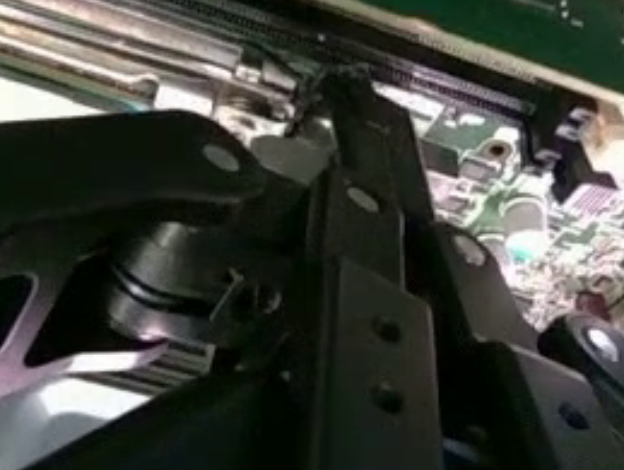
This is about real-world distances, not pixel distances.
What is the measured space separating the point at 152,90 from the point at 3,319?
0.228 ft

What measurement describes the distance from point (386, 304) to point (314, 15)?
63mm

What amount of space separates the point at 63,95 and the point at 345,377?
0.299ft

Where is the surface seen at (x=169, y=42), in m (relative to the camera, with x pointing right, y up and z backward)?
(-0.023, 0.031, -0.152)

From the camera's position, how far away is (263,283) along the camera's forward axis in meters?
0.113

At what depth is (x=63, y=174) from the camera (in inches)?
3.83

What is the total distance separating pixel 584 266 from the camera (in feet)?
0.640

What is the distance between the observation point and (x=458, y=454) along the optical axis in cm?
9.6

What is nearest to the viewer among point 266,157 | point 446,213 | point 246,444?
point 246,444

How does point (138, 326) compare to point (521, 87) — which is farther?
point (521, 87)

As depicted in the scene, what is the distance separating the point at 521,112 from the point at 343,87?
0.099ft

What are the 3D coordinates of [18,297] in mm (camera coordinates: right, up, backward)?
(-31, -7, -99)

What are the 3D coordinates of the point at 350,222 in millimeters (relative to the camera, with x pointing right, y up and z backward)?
(5, 2, -115)

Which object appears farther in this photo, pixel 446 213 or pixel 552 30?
pixel 446 213

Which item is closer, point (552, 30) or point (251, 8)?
point (552, 30)

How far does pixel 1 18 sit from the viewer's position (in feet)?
0.487

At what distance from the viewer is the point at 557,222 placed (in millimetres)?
185

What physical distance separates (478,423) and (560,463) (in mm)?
14

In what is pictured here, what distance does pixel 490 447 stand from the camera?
96mm

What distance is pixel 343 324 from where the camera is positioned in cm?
9.2

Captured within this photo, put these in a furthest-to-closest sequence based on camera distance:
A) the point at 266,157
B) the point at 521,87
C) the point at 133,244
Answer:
1. the point at 521,87
2. the point at 266,157
3. the point at 133,244

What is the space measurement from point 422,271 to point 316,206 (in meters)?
0.017

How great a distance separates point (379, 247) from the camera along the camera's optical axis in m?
0.114
